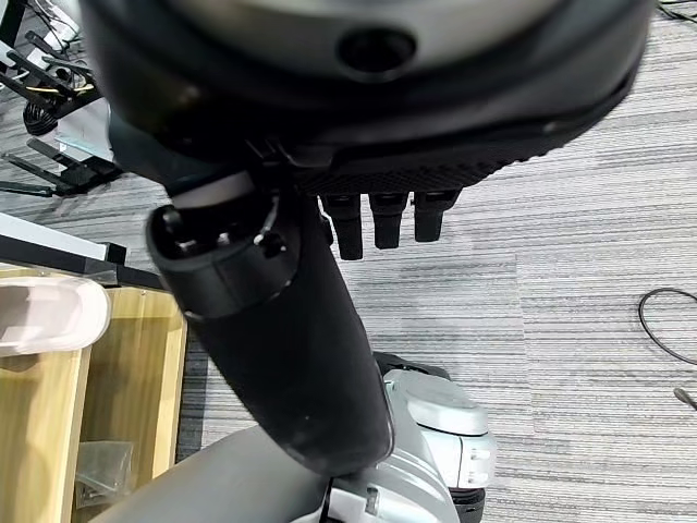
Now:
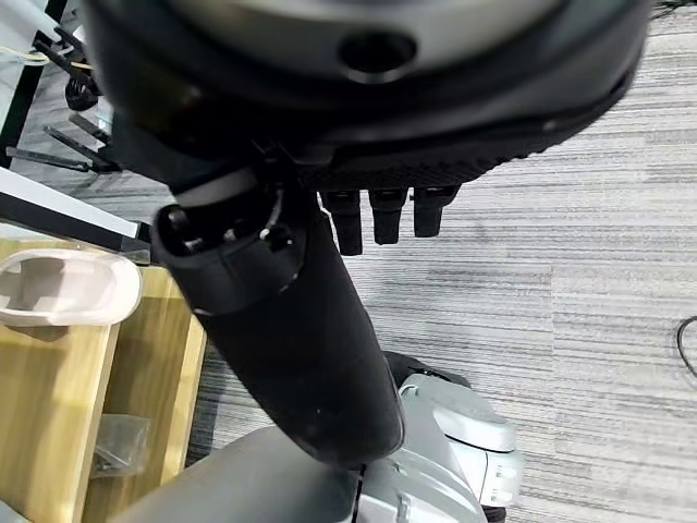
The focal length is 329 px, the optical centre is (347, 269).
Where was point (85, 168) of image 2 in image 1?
[48, 193]
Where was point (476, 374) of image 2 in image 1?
[453, 364]
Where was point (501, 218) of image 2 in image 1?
[465, 212]
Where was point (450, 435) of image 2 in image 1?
[423, 424]
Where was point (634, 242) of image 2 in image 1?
[590, 225]
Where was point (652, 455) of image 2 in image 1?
[627, 426]
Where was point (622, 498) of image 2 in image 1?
[602, 470]
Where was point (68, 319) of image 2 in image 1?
[36, 347]
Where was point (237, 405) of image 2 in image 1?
[222, 419]
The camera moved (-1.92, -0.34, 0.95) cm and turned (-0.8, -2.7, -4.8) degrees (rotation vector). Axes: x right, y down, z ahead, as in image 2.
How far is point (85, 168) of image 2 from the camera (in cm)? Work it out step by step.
Match in image 1: (48, 193)
Lens distortion: small
Without the rotation = (48, 193) rotated by (0.8, 2.7, 4.8) degrees = (81, 168)
Shift in x = 81 - 85 = -4 px, too small to triangulate
Depth by eye: about 88.6 cm
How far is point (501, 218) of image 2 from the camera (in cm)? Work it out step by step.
Match in image 1: (465, 212)
Lens distortion: small
Without the rotation = (465, 212) rotated by (0.8, 2.7, 4.8) degrees = (488, 217)
Shift in x = 488 - 501 = -13 px
Pixels from centre = 488 - 347 = 141 px
Depth = (focal length * move right - pixels from centre * move ahead) / shift = (329 * (-1.92) - 141 * 0.95) / (-13) = (-631.68 - 133.95) / (-13) = -765.63 / (-13) = 58.9 cm
